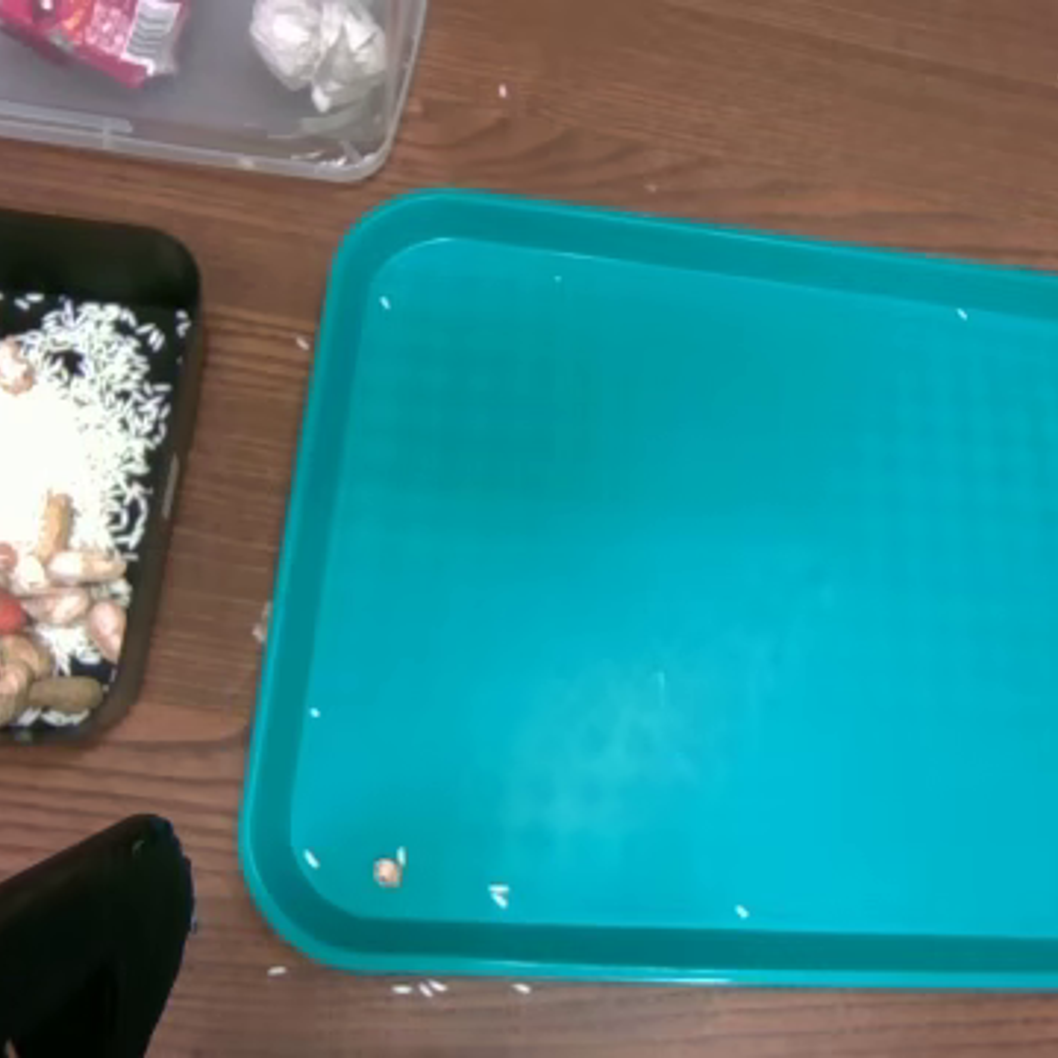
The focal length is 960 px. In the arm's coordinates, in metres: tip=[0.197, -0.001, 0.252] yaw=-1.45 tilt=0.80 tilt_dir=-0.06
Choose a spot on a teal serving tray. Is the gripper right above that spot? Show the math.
Teal serving tray: pixel (777, 612)
Going straight down, the gripper lands at: (508, 860)
Error right in the picture ~ 0.102 m
Error up in the picture ~ 0.095 m
Picture right, in the arm's axes = (cos(yaw), sin(yaw)) = (cos(-1.45), sin(-1.45)) = (0.121, -0.993)
Picture up, in the arm's axes = (-sin(yaw), cos(yaw)) = (0.993, 0.121)
Move = error right * picture right + error up * picture up = 0.102 * (0.121, -0.993) + 0.095 * (0.993, 0.121) = (0.107, -0.090) m
Goal = tip + move = (0.197, -0.001) + (0.107, -0.090) = (0.304, -0.091) m
Distance to move = sqrt(0.107**2 + (-0.090)**2) = 0.140 m
Lined up (within 0.02 m)? 0.140 >= 0.02, so no
